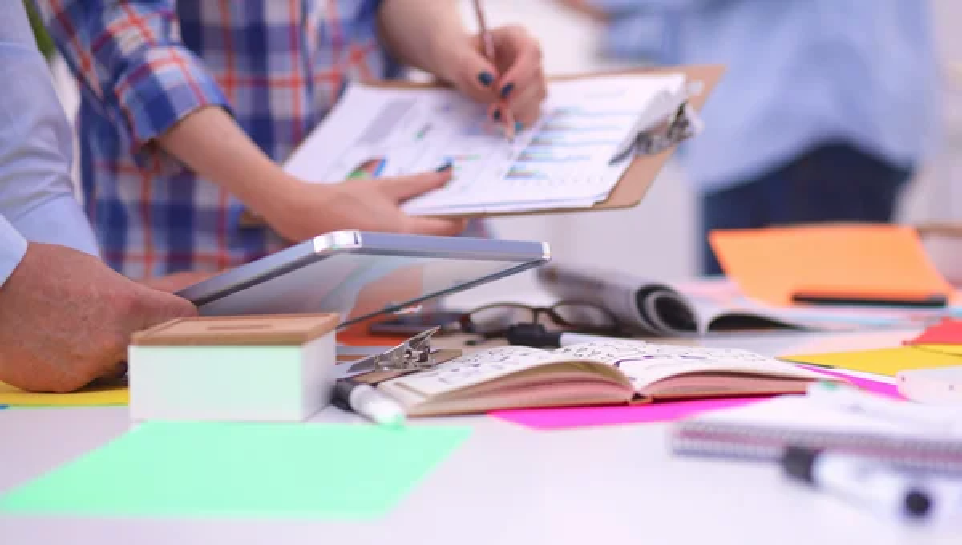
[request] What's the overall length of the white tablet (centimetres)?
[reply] 20.0
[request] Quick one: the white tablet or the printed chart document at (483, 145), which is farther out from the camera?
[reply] printed chart document
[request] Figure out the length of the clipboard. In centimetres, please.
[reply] 32.4
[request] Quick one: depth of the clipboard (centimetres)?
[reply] 92.6
